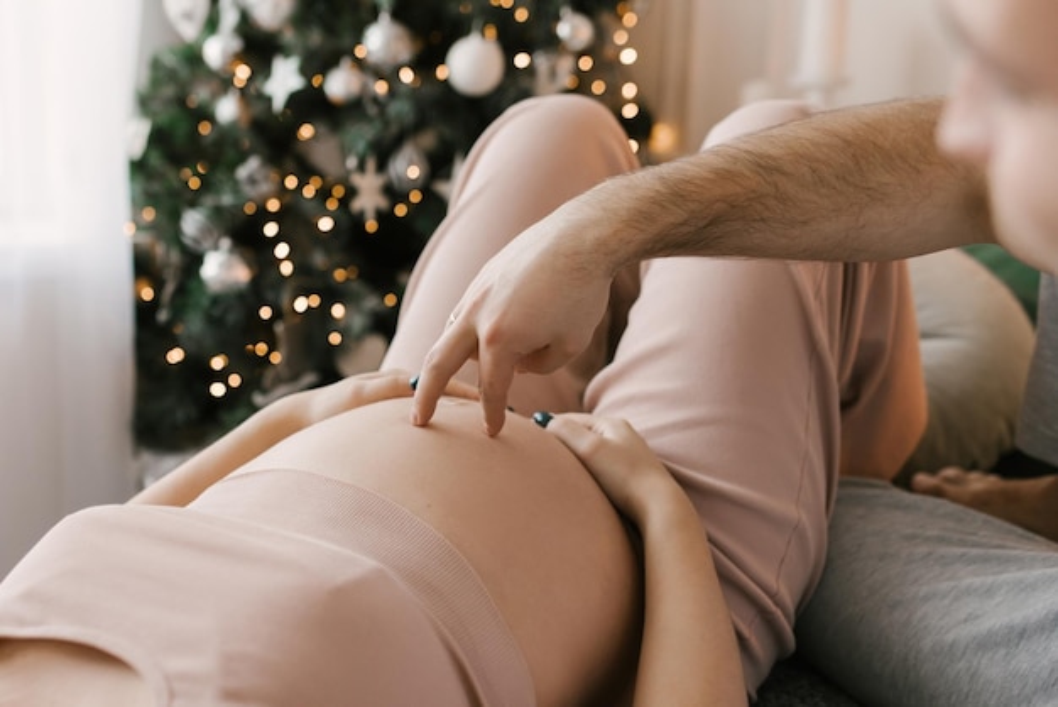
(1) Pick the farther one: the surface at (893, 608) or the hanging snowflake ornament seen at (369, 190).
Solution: The hanging snowflake ornament seen at (369, 190).
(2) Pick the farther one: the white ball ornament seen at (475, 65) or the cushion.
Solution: The white ball ornament.
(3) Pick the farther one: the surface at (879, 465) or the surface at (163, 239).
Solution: The surface at (163, 239).
